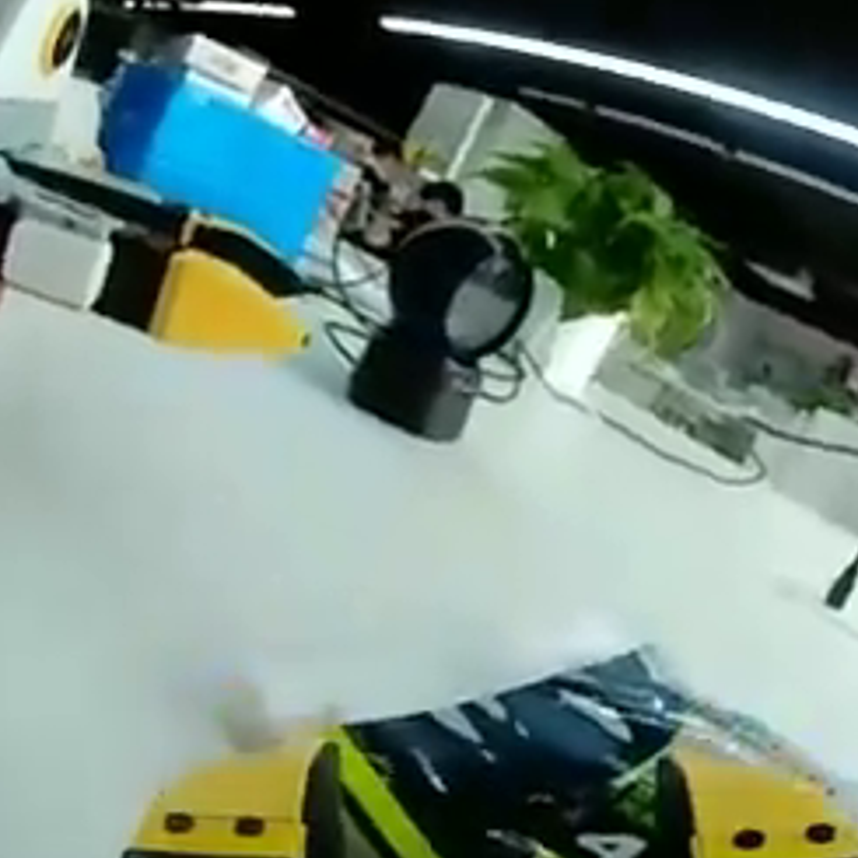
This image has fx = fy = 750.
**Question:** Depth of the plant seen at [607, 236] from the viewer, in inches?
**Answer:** 35.7 inches

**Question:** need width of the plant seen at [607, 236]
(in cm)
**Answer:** 17.9 centimeters

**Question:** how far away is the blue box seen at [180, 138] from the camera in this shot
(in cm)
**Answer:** 58.8 centimeters

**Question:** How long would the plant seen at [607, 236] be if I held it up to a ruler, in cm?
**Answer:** 32.4 centimeters

